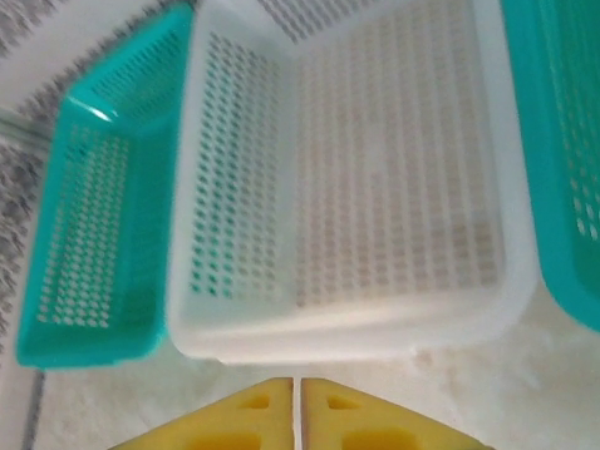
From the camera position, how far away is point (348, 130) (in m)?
0.44

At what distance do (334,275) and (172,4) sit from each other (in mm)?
357

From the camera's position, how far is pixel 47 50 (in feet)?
2.01

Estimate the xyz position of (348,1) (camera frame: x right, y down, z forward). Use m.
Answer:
(0.045, -0.207, 0.453)

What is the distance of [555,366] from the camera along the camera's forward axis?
0.30 m

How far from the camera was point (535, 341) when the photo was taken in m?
0.31

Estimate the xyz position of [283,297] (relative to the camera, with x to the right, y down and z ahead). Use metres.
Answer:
(-0.015, 0.063, 0.432)

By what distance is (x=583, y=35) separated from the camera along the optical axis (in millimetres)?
303

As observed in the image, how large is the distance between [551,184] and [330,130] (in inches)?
9.95

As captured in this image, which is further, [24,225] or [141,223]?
[24,225]

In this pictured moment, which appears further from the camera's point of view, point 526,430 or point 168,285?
point 168,285

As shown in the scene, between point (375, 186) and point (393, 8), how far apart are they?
6.65 inches

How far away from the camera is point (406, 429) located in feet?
0.23

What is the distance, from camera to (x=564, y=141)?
241 mm

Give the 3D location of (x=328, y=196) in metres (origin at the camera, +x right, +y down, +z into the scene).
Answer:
(0.025, -0.025, 0.435)

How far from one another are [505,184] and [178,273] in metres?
0.25

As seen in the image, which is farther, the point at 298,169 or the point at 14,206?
the point at 14,206

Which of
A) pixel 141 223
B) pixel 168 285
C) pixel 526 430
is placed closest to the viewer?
pixel 526 430

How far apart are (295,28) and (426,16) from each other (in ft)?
0.44

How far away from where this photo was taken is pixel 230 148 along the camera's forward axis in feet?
1.45

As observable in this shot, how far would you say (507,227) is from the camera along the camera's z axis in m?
0.23

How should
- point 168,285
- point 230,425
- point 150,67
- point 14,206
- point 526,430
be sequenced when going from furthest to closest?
point 14,206
point 150,67
point 168,285
point 526,430
point 230,425

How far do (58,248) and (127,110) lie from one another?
0.20 metres
